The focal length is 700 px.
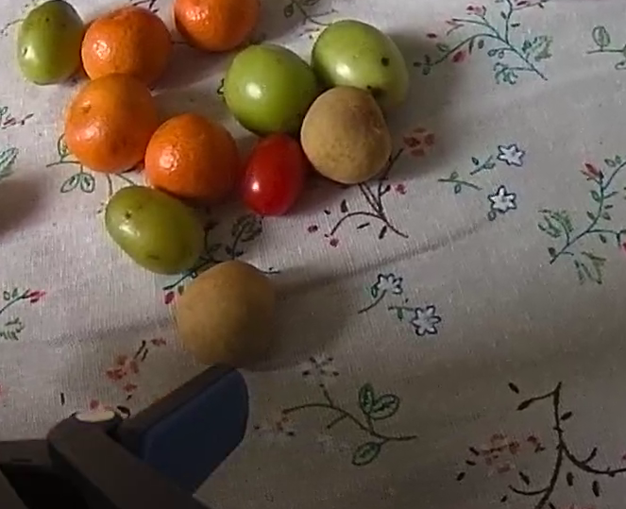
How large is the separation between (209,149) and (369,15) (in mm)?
96

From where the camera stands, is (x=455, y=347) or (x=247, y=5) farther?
(x=247, y=5)

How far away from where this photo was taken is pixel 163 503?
2.96 inches

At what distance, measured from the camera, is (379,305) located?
20.3 centimetres

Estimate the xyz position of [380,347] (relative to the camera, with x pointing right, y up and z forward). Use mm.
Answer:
(18, -26, 197)

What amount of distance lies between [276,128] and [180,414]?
5.12 inches

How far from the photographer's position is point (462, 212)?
215 millimetres

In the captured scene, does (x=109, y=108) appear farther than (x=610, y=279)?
Yes

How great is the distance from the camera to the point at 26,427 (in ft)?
0.647

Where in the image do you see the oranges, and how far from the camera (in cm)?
[111,123], 22.0 cm

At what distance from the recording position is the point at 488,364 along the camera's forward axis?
19.0 centimetres

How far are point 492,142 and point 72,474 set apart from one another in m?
0.181

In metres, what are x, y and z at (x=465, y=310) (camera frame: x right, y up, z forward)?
(0.044, -0.016, 0.199)

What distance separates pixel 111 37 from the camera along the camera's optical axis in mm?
233

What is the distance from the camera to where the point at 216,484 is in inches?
7.22

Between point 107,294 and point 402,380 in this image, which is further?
point 107,294

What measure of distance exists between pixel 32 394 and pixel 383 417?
0.107 meters

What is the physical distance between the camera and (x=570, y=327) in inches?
7.55

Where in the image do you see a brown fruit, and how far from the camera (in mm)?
[347,135], 207 mm
